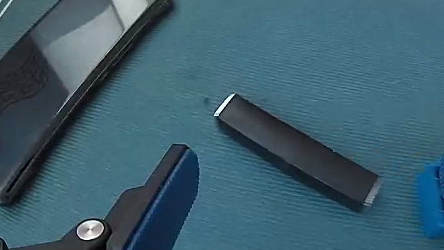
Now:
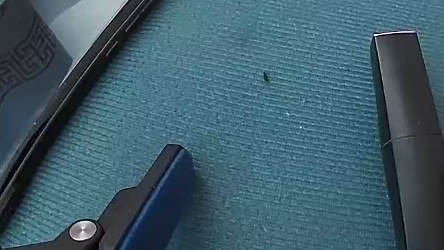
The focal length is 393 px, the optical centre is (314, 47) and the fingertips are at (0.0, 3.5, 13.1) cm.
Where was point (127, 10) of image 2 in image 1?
[117, 47]
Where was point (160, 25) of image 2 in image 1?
[135, 65]
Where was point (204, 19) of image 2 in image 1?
[167, 59]
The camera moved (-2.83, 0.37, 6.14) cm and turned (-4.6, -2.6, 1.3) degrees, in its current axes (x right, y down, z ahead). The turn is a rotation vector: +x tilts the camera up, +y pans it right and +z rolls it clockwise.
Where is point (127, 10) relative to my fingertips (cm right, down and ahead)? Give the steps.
In image 1: (117, 47)
Lens distortion: too large to triangulate
Estimated depth ~ 14.1 cm
Right of the camera ~ -7.3 cm
Down from the camera ~ -1.4 cm
Offset = (right, down, depth) - fingertips = (-7.3, -1.4, 14.1) - (0.0, 3.5, 13.1) = (-7.3, -4.9, 1.0) cm
Between the fingers? no
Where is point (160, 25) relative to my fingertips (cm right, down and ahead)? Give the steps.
In image 1: (135, 65)
Lens distortion: too large to triangulate
Estimated depth ~ 14.9 cm
Right of the camera ~ -6.2 cm
Down from the camera ~ -0.9 cm
Offset = (right, down, depth) - fingertips = (-6.2, -0.9, 14.9) - (0.0, 3.5, 13.1) = (-6.2, -4.4, 1.8) cm
Between the fingers? no
